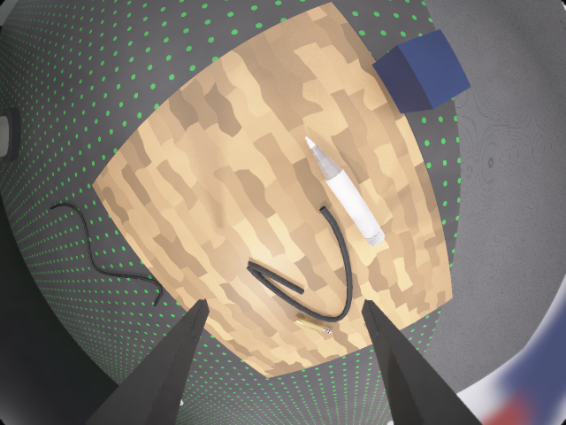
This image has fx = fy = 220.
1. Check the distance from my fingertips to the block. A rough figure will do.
approx. 0.17 m
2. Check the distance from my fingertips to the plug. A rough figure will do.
approx. 0.08 m
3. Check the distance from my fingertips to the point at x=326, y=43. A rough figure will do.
approx. 0.19 m
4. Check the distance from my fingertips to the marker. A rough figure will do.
approx. 0.09 m
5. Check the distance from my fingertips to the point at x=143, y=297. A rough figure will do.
approx. 0.19 m
